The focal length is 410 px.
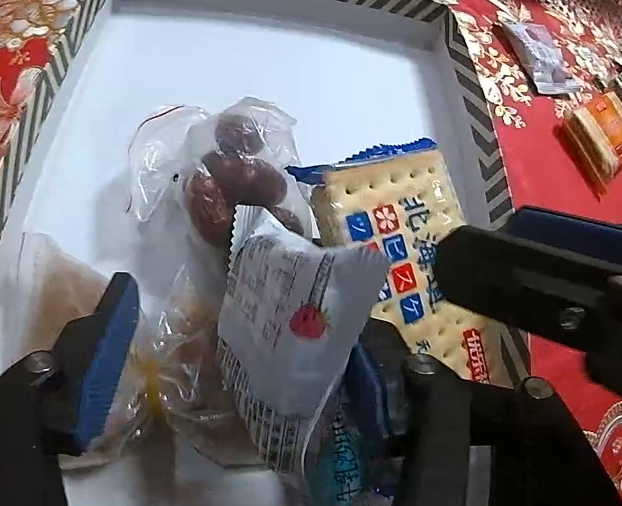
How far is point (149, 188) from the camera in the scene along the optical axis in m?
0.149

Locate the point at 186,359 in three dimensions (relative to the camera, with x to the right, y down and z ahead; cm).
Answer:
(-4.0, 3.6, 13.1)

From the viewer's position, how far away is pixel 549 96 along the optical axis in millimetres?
289

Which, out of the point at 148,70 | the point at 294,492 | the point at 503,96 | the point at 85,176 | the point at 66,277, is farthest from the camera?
the point at 503,96

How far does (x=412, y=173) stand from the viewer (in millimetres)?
145

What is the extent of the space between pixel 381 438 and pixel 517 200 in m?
0.207

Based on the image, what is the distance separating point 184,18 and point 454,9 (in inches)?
9.13

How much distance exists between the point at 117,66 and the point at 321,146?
4.82 inches

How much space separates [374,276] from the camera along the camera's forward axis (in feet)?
0.257

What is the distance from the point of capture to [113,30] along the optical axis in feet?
0.661

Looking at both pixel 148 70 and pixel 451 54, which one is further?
pixel 451 54

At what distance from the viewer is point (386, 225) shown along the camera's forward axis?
0.449 ft

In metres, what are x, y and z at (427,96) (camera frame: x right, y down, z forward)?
(0.076, -0.093, 0.240)

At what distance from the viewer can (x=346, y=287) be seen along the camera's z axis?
0.082 meters

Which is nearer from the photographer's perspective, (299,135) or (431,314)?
(431,314)

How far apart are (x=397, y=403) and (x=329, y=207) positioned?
71mm

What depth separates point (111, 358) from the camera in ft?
0.287

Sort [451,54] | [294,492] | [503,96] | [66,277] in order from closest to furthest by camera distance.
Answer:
[66,277] → [294,492] → [451,54] → [503,96]

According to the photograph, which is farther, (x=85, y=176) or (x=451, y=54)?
(x=451, y=54)

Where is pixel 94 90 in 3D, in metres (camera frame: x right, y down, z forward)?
(-0.114, -0.085, 0.186)

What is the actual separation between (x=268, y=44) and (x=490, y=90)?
16.5 cm

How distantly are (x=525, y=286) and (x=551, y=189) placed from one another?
21.2 cm

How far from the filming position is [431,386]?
0.079 metres
